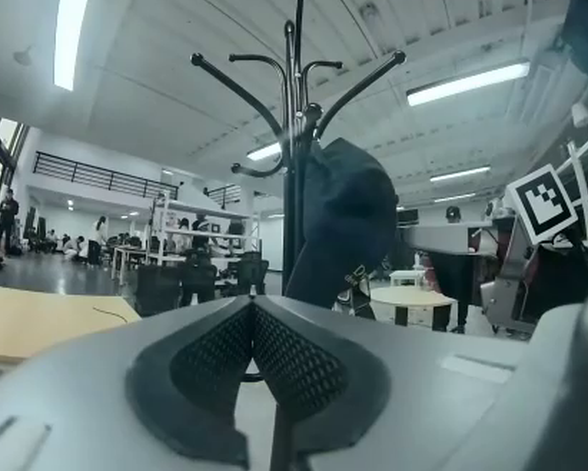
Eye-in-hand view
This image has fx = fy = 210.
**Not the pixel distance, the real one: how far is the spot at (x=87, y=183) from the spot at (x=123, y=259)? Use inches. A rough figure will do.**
It's about 85 in.

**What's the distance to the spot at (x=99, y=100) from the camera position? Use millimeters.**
It's roughly 1623 mm from the lens.

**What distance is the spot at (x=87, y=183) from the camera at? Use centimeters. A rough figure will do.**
344 cm.

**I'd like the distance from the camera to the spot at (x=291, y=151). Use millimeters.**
Somewhere near 331 mm.

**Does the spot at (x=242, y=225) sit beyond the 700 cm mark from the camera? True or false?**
false

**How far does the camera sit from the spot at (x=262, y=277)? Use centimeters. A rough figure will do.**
Close to 329 cm.

